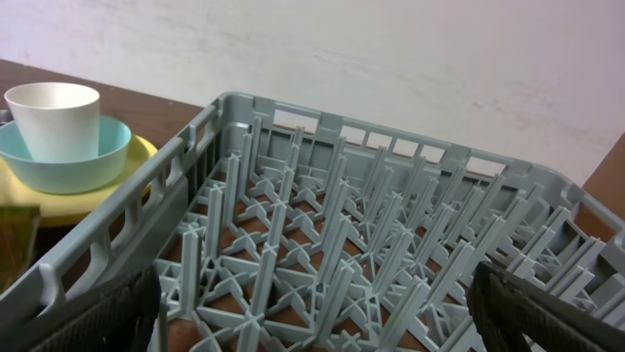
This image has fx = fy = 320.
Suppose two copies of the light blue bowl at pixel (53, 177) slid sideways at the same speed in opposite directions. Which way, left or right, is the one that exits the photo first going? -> Left
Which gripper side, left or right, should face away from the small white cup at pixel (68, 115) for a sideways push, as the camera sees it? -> Right
